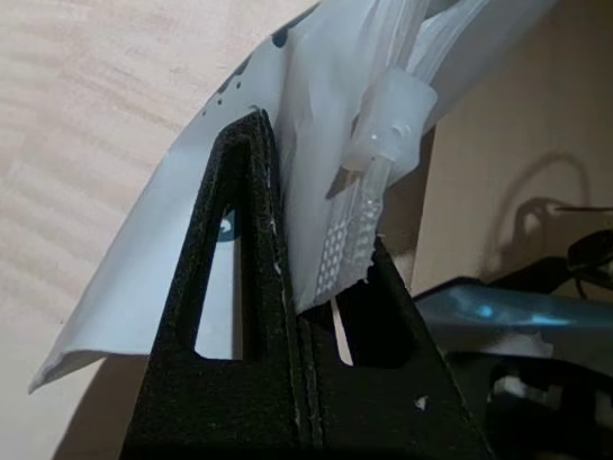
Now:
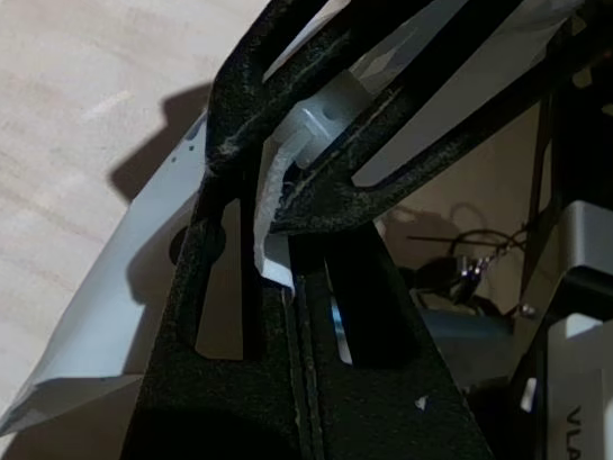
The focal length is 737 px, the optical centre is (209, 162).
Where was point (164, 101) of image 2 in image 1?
[274, 25]
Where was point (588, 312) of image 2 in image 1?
out of view
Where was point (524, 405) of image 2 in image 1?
out of view
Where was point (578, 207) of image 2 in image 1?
out of view
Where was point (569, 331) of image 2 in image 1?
out of view
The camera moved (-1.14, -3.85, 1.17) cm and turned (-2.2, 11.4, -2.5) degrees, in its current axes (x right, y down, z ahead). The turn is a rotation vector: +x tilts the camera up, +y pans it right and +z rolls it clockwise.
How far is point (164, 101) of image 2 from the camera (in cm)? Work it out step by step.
Same point in image 1: (274, 25)
Lens distortion: small
Without the rotation = (274, 25) rotated by (2.2, -11.4, 2.5) degrees = (133, -5)
Parallax in y = -5 - 101 = -106 px
Pixels from centre = -5 - 162 = -167 px
Depth = (focal length * move down - pixels from centre * move ahead) / parallax = (737 * (-3.85) - (-167) * 1.17) / (-106) = (-2837.45 - (-195.39)) / (-106) = -2642.06 / (-106) = 24.9 cm
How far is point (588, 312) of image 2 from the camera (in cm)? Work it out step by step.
Same point in image 1: out of view, so can't triangulate
Depth by eye ≈ 48.7 cm
